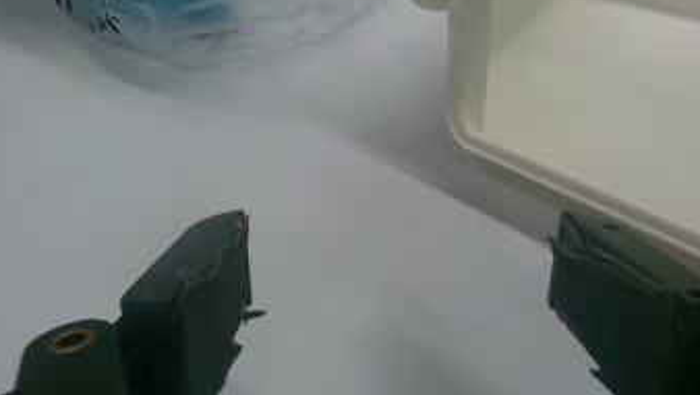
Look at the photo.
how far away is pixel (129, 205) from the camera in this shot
18.8 cm.
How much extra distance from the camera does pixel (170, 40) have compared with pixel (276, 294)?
10.2 cm.
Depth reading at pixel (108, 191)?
19.4 cm.
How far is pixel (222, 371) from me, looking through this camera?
7.9 cm.
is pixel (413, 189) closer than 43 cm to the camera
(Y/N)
Y.
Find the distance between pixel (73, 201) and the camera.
19.2 cm.
